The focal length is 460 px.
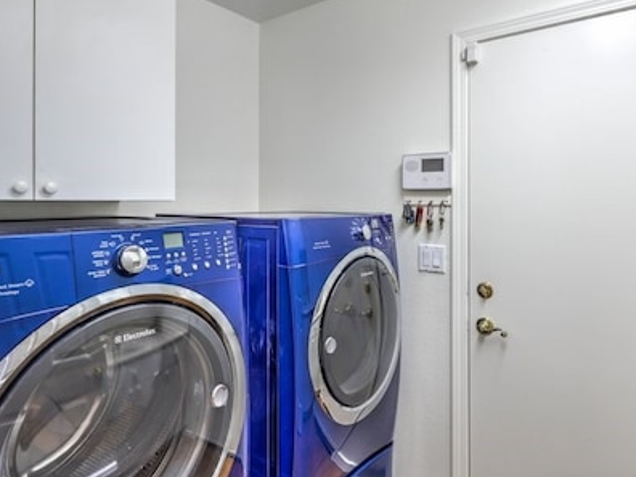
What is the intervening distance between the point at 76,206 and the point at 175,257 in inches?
36.6

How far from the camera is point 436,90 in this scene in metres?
2.01

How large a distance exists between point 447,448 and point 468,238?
93cm

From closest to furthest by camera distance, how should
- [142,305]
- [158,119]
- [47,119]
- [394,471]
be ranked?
1. [142,305]
2. [47,119]
3. [158,119]
4. [394,471]

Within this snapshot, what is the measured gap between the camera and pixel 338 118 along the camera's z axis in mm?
2328

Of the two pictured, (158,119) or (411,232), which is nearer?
(158,119)

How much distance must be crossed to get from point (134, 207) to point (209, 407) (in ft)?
3.82

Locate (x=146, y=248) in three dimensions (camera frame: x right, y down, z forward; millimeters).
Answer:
(-401, 21, 1092)

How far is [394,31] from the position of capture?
2119mm

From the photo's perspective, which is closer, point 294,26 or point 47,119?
point 47,119

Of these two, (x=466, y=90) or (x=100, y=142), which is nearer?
(x=100, y=142)

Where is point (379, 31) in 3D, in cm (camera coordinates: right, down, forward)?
(30, -99, 217)

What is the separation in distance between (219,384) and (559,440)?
52.7 inches

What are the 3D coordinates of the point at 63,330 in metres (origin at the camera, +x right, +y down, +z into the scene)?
(-0.52, 0.18, 0.95)

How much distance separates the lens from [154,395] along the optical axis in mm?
1195

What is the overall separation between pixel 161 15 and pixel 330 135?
1.04 meters

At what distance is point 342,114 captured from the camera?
2.31 metres

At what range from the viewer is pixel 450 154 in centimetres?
196

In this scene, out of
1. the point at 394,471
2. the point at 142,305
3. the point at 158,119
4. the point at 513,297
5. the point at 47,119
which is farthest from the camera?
the point at 394,471

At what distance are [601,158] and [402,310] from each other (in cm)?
102

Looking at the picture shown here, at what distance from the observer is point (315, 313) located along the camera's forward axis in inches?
61.2

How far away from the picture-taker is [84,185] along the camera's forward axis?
1.39 meters

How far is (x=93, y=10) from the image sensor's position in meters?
1.38
